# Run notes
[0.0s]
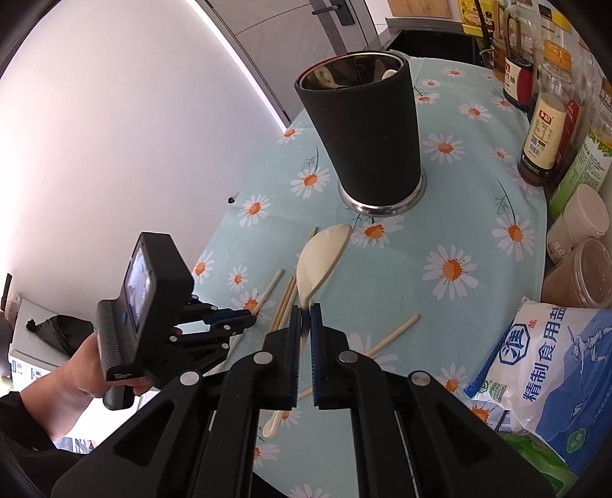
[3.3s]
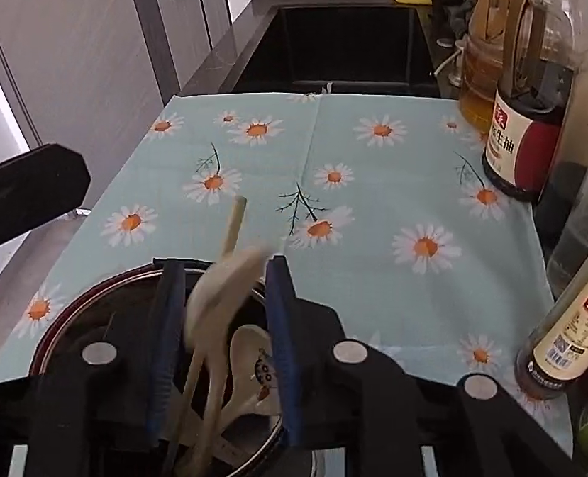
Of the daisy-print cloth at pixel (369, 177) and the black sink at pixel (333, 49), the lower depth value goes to the daisy-print cloth.
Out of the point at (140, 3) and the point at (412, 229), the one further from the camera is the point at (140, 3).
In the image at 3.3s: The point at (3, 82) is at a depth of 124.0 cm.
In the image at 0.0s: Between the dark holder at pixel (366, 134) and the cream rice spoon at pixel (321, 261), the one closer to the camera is the cream rice spoon.
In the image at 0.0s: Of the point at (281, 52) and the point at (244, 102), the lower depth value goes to the point at (281, 52).
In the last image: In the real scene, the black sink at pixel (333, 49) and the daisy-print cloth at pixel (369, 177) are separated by 57.6 cm, point to point.
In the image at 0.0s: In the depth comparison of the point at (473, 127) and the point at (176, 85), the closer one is the point at (473, 127).
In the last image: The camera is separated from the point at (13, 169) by 9.4 cm.
